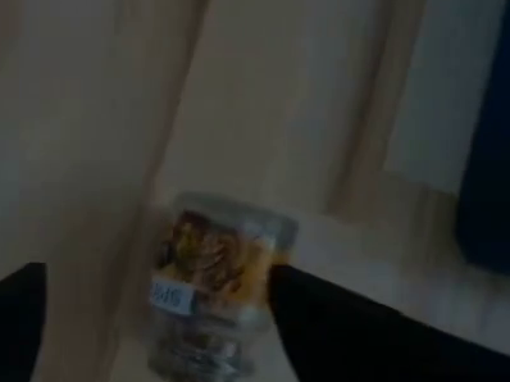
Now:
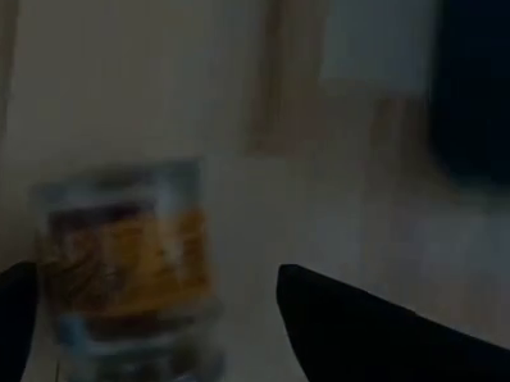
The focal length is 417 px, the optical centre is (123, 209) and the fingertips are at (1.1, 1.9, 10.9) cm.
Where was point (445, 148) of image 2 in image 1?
[464, 236]
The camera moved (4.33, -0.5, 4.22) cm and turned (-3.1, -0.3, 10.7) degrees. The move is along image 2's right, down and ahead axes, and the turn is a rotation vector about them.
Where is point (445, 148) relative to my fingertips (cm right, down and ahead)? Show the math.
Same point in image 1: (464, 236)
Lens distortion: small, but the parallax is too slight for a reliable depth
Depth ≈ 13.6 cm
Right of the camera = (x − centre x) × depth / focal length = (445 − 123) × 13.6 / 417 = 10.5 cm
Down from the camera = (y − centre y) × depth / focal length = (148 − 209) × 13.6 / 417 = -2.0 cm
Offset = (right, down, depth) − fingertips = (10.5, -2.0, 13.6) − (1.1, 1.9, 10.9) = (9.4, -3.9, 2.7) cm
Between the fingers? no
